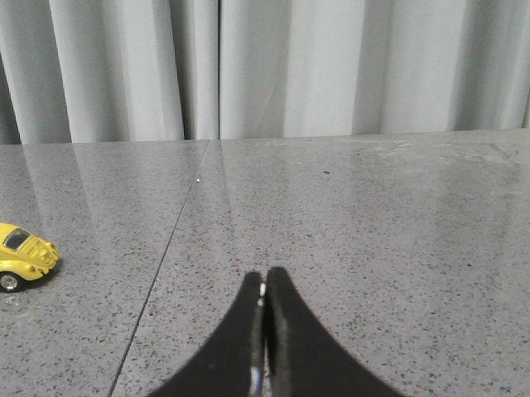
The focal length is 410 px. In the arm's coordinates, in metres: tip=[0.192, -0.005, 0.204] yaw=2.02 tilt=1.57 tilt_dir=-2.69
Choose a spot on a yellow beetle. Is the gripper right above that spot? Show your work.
Yellow beetle: at (28, 256)
Going straight down, the gripper lands: below the picture
Gap right in the picture ≈ -0.179 m
Gap up in the picture ≈ 0.162 m
Picture right, in the arm's axes = (cos(yaw), sin(yaw)) = (cos(2.02), sin(2.02)) = (-0.434, 0.901)
Picture up, in the arm's axes = (-sin(yaw), cos(yaw)) = (-0.901, -0.434)
Move = gap right × picture right + gap up × picture up = -0.179 × (-0.434, 0.901) + 0.162 × (-0.901, -0.434) = (-0.068, -0.232) m
New position = tip + move = (0.192, -0.005) + (-0.068, -0.232) = (0.124, -0.237) m
Distance to move = √((-0.068)² + (-0.232)²) = 0.242 m
Lined up (within 0.02 m)? 0.242 ≥ 0.02, so no
